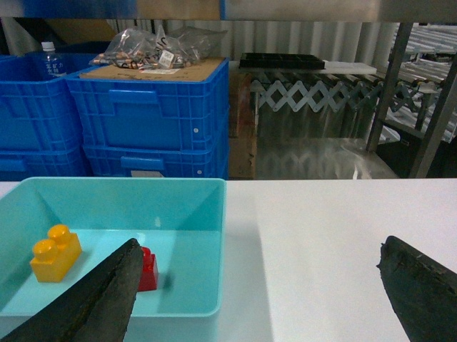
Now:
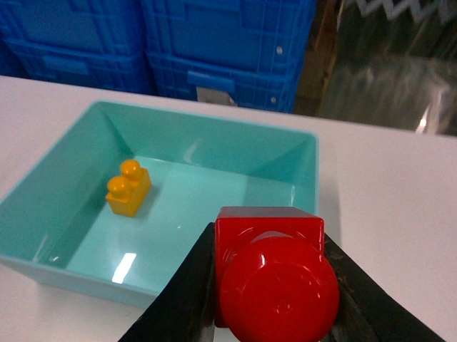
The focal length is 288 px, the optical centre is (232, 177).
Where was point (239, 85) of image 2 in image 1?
[168, 164]
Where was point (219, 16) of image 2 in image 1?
[143, 109]
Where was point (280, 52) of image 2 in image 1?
[196, 131]
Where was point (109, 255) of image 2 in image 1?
hidden
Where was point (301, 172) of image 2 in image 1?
[219, 215]
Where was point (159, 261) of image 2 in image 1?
hidden
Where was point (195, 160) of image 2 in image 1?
[126, 224]
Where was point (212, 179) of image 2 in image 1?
[142, 238]
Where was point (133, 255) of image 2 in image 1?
hidden
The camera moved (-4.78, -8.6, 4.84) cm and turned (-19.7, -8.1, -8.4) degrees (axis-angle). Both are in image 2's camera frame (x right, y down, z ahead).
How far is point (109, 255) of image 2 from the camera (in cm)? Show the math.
Match in image 1: hidden, so can't triangulate
Depth by eye ≈ 35.2 cm
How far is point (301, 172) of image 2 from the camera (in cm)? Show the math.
Match in image 1: (219, 215)
Lens distortion: small
With the camera's turn undone = (219, 215) rotated by (19.7, 8.1, 8.4) degrees = (262, 116)
Parallax in y = 116 − 172 = -56 px
Pixels from centre = 116 − 177 = -61 px
Depth = (focal length × move down − pixels from centre × move ahead) / parallax = (288 × (-8.6) − (-61) × 4.84) / (-56) = (-2476.8 − (-295.24)) / (-56) = -2181.56 / (-56) = 39.0 cm
